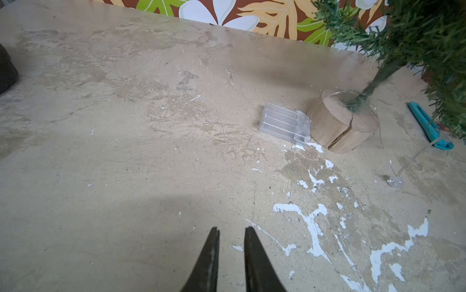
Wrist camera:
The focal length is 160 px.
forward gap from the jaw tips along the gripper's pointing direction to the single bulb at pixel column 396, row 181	14.2 cm
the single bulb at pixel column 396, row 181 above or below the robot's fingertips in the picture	above
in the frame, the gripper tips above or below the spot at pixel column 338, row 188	below
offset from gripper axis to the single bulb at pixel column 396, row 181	25.9 cm to the right and 7.6 cm down
